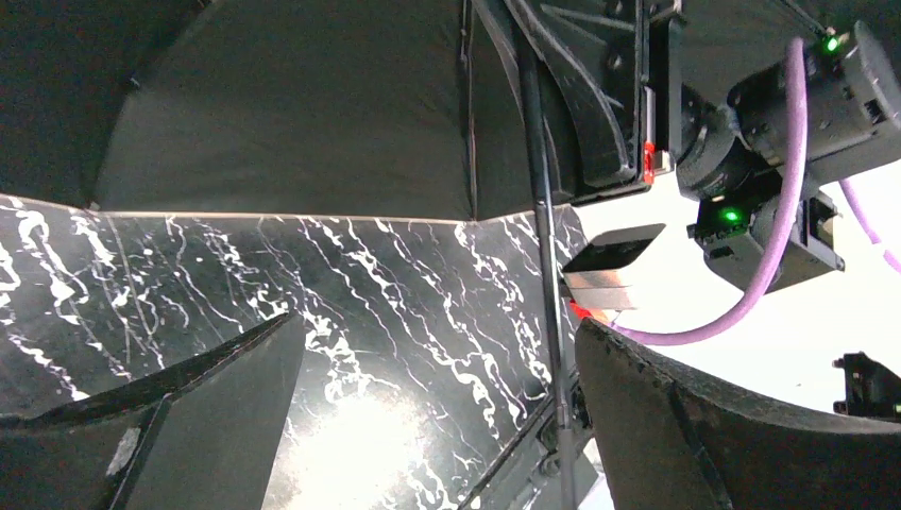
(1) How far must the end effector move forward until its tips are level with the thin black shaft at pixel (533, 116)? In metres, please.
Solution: The thin black shaft at pixel (533, 116) is 0.113m ahead.
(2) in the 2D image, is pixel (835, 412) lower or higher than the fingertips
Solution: Pixel (835, 412) is lower in the 2D image.
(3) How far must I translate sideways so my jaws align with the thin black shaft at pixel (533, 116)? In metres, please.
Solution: I'd say 0.047m to the right.
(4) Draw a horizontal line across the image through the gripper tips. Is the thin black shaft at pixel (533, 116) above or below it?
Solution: In the image, the thin black shaft at pixel (533, 116) is above the gripper tips.
